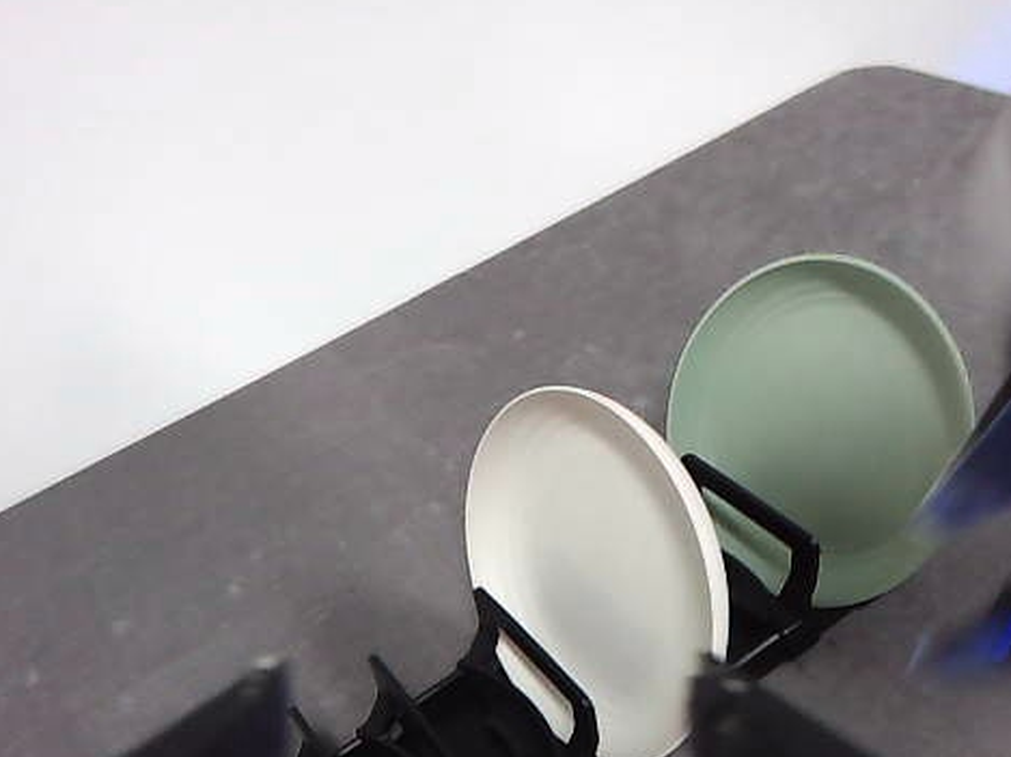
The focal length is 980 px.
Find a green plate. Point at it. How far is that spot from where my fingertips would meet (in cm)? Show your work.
Where the fingertips would meet: at (490, 688), depth: about 13.3 cm
Green plate: at (822, 387), depth: about 56.2 cm
Ahead = object depth - fingertip depth = 56.2 - 13.3 = 42.9 cm
Right of the fingertips: about 19.0 cm
Down from the fingertips: about -8.6 cm
Distance = sqrt(ahead^2 + right^2 + down^2) = sqrt(42.9^2 + 19.0^2 + (-8.6)^2) = 47.7 cm
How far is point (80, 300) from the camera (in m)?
0.770
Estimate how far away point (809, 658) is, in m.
0.560
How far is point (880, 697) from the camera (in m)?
0.533
